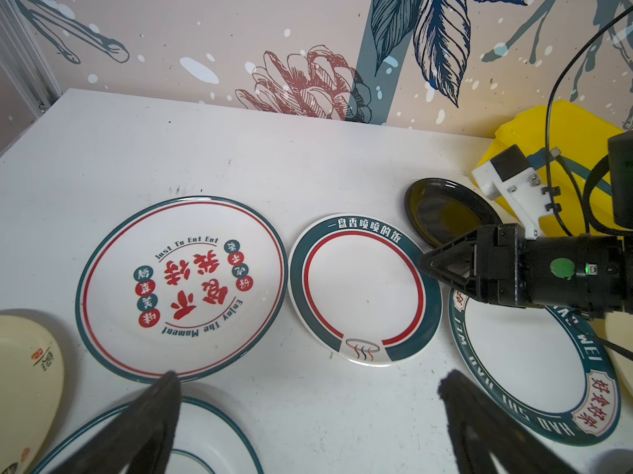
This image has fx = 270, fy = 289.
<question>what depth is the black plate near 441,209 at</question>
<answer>It's roughly 41.9 centimeters from the lens.</answer>
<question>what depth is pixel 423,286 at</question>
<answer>It's roughly 32.8 centimeters from the lens.</answer>
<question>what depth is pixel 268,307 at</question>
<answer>It's roughly 27.5 centimeters from the lens.</answer>
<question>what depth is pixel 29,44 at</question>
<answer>It's roughly 40.6 centimeters from the lens.</answer>
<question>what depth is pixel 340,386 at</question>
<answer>It's roughly 25.9 centimeters from the lens.</answer>
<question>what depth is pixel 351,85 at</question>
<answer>It's roughly 50.4 centimeters from the lens.</answer>
